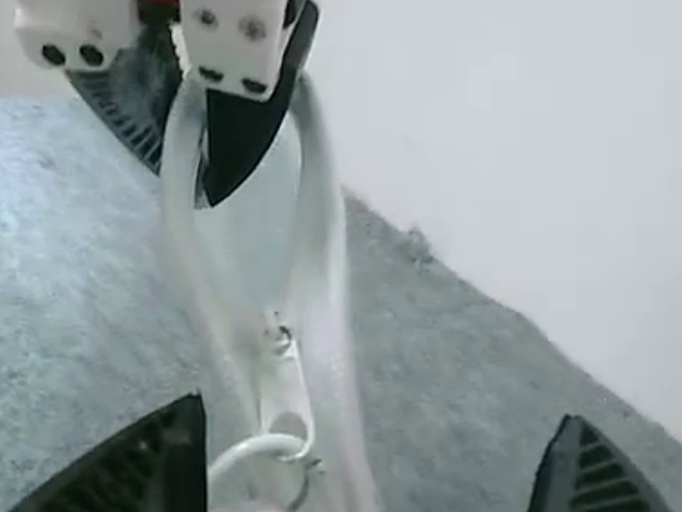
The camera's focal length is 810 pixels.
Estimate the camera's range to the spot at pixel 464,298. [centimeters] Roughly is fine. Around 52 cm
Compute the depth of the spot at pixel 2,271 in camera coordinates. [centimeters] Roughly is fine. Around 40 cm
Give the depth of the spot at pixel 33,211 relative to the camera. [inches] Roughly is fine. Around 18 in
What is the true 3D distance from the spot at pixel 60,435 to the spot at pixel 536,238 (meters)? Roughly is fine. Around 0.35 m
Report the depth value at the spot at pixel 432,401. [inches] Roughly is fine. Around 17 in
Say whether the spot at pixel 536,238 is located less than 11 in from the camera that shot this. No
